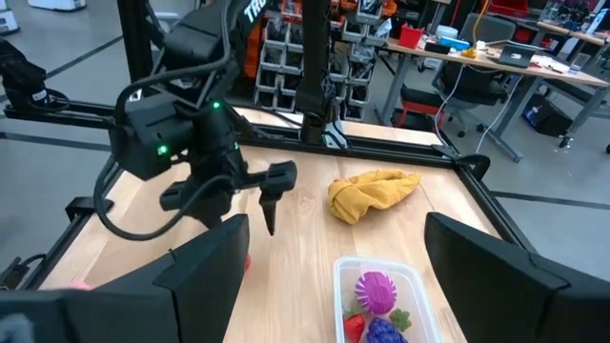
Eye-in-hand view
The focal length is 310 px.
if the hand moves 30 centimetres straight ahead, does it still fall short of the pink ball at <376, 287>
1) No 2) Yes
1)

Gripper-to-red fruit at <355, 324> alignment offset, please.
1) 4.9 centimetres left; 24.7 centimetres down 2) 4.9 centimetres right; 24.7 centimetres down 3) 4.9 centimetres right; 24.7 centimetres up 4) 4.9 centimetres left; 24.7 centimetres up
2)

Determine whether the pink ball at <376, 287> is positioned to the right of the gripper in the frame.
1) No 2) Yes
2)

My camera shows the pink ball at <376, 287>; should I move up or down in this frame to point straight at it?
1) down 2) up
1)

I'd like the distance from the camera to the red fruit at <355, 324>.
1) 18.9 centimetres 2) 37.3 centimetres 3) 146.1 centimetres 4) 73.8 centimetres
2)

